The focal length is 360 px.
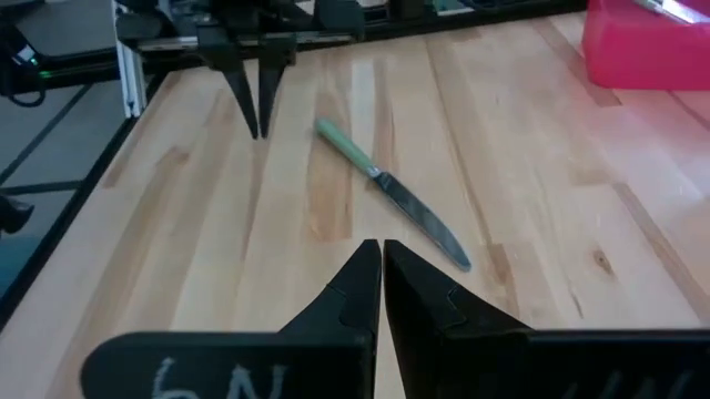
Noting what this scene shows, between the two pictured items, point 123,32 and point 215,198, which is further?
point 215,198

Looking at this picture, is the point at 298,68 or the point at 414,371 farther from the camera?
the point at 298,68

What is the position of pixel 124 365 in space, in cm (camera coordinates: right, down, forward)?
(-2.2, 1.6, 3.4)

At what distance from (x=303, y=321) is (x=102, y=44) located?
2.185ft

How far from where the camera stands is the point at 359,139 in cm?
36.7

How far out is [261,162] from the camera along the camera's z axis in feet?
1.197

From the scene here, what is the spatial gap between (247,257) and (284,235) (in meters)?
0.034

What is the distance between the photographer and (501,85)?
0.393 metres

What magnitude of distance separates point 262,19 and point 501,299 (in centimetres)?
27.1

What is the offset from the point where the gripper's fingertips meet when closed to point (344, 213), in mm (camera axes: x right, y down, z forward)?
(-17, -6, 196)

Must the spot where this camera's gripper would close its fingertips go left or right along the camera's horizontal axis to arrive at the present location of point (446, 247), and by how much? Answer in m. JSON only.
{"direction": "right", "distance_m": 0.059}

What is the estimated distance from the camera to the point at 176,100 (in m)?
0.475

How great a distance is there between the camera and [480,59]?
0.432 metres

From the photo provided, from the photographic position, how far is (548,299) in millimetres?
233

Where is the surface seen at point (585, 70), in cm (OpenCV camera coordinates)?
(25.2, -13.8, 38.8)

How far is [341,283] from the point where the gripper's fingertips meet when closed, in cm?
3.4

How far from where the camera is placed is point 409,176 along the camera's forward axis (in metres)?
0.323

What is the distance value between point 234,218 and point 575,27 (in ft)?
1.530

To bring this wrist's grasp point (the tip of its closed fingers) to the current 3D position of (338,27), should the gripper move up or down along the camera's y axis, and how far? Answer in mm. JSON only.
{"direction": "up", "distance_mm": 151}

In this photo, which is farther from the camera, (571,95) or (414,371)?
(571,95)

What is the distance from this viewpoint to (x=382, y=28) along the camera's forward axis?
49.3 centimetres

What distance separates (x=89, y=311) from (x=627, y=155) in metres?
0.451

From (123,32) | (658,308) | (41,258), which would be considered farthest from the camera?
(41,258)

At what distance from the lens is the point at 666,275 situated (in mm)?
232

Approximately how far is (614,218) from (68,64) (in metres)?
0.726

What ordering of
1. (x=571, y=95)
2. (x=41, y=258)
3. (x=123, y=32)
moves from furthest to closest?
(x=571, y=95) > (x=41, y=258) > (x=123, y=32)

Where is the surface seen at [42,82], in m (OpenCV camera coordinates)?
(-0.474, -0.177, 0.551)
